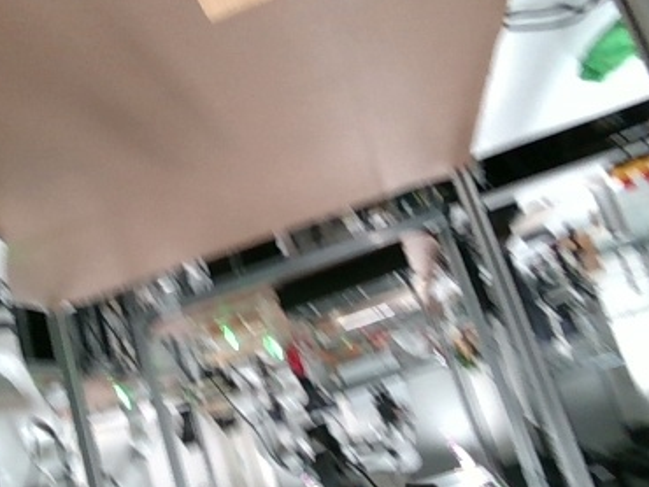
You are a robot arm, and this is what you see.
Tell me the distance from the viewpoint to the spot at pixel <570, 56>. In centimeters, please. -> approx. 135 centimetres
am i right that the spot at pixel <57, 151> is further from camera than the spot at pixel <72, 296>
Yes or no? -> no
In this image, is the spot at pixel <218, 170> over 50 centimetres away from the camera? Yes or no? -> yes
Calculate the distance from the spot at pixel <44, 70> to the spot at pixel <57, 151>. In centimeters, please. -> approx. 22 centimetres
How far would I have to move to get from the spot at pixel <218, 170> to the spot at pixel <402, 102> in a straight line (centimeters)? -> approx. 36 centimetres
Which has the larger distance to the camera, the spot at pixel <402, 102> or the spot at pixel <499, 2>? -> the spot at pixel <402, 102>
